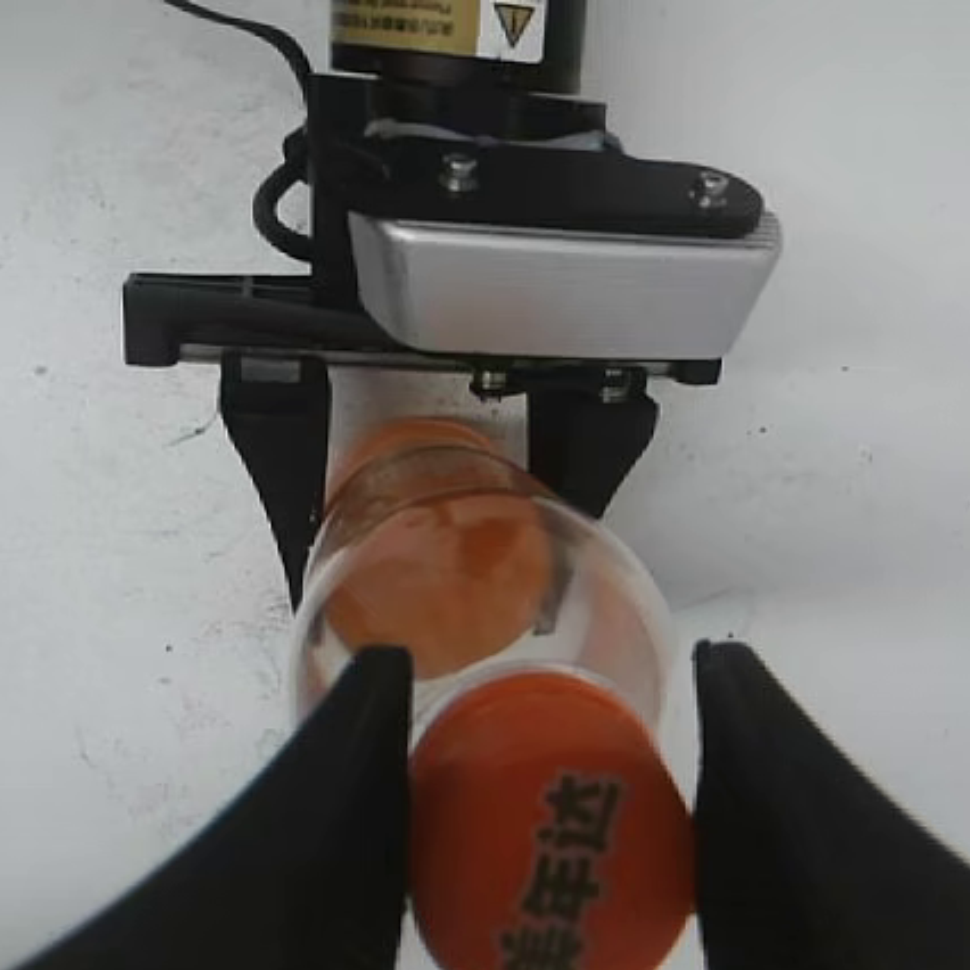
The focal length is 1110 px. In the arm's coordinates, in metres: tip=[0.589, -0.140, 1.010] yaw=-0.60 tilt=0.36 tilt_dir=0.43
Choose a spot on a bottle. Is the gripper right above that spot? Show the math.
Bottle: pixel (549, 818)
Going straight down, the gripper lands at: (557, 738)
Offset right in the picture ≈ -0.004 m
Offset up in the picture ≈ -0.003 m
Picture right, in the arm's axes = (cos(yaw), sin(yaw)) = (cos(-0.60), sin(-0.60)) = (0.825, -0.565)
Picture up, in the arm's axes = (-sin(yaw), cos(yaw)) = (0.565, 0.825)
Move = offset right * picture right + offset up * picture up = -0.004 * (0.825, -0.565) + (-0.003) * (0.565, 0.825) = (-0.005, 0.000) m
New position = tip + move = (0.589, -0.140) + (-0.005, 0.000) = (0.584, -0.140) m
Distance to move = sqrt((-0.005)^2 + 0.000^2) = 0.005 m
Lined up (within 0.02 m)? 0.005 < 0.02, so yes
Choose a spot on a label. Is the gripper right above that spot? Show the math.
Label: pixel (479, 35)
Going straight down, the gripper lands at: (557, 738)
Offset right in the picture ≈ 0.010 m (as if seen from straight overhead; perspective puts the point's pixel left of the landing spot)
Offset up in the picture ≈ 0.107 m
Picture right, in the arm's axes = (cos(yaw), sin(yaw)) = (cos(-0.60), sin(-0.60)) = (0.825, -0.565)
Picture up, in the arm's axes = (-sin(yaw), cos(yaw)) = (0.565, 0.825)
Move = offset right * picture right + offset up * picture up = 0.010 * (0.825, -0.565) + 0.107 * (0.565, 0.825) = (0.069, 0.083) m
New position = tip + move = (0.589, -0.140) + (0.069, 0.083) = (0.658, -0.057) m
Distance to move = sqrt(0.069^2 + 0.083^2) = 0.108 m
Lined up (within 0.02 m)? 0.108 >= 0.02, so no
